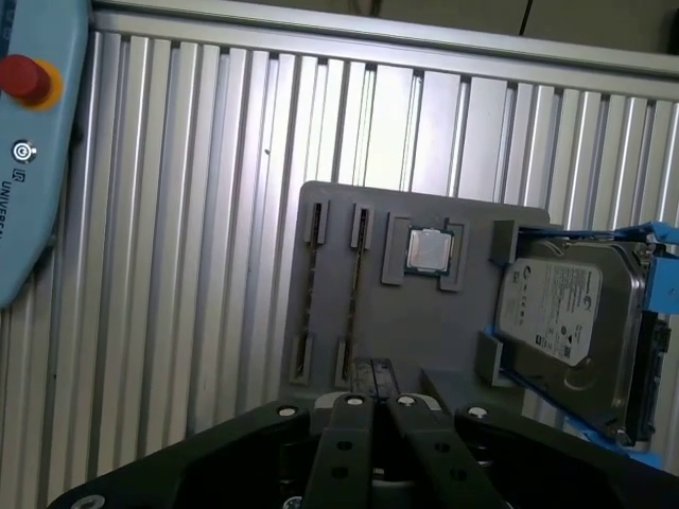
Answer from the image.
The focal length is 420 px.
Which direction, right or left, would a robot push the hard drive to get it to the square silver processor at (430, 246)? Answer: Left
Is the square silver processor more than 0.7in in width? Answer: Yes
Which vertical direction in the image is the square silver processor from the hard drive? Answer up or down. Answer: Up
